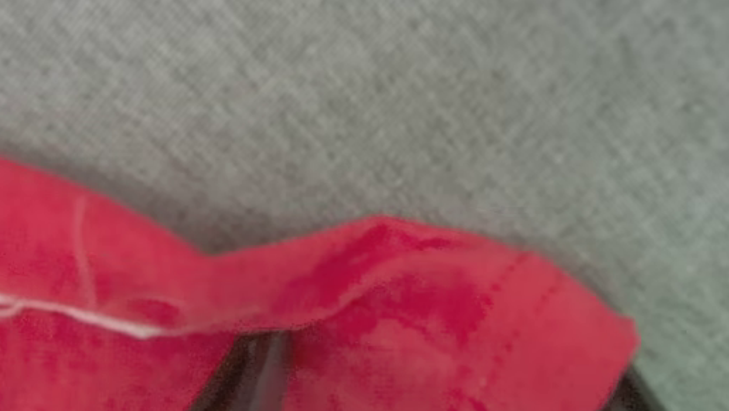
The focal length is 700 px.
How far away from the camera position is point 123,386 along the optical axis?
9.6 centimetres

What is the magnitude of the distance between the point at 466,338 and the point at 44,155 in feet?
0.19

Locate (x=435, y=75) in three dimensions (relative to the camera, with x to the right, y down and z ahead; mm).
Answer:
(8, -15, 86)

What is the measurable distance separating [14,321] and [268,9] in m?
0.05

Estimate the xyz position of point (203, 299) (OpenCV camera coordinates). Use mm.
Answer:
(-20, 12, 87)

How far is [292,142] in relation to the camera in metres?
0.09

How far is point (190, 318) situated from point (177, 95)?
0.03 metres

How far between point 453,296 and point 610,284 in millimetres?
21

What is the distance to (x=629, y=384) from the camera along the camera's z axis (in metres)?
0.09

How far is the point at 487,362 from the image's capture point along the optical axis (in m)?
0.09

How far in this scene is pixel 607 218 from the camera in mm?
88

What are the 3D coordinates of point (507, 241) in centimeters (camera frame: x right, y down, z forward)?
(1.8, 0.5, 8.9)

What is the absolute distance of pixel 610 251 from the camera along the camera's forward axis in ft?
0.29

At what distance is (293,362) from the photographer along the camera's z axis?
9.5cm

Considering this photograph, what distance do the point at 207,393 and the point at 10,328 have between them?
30 mm

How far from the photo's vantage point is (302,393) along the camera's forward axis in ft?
0.31

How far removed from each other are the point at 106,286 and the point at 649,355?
72mm

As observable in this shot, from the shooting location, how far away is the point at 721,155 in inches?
3.42
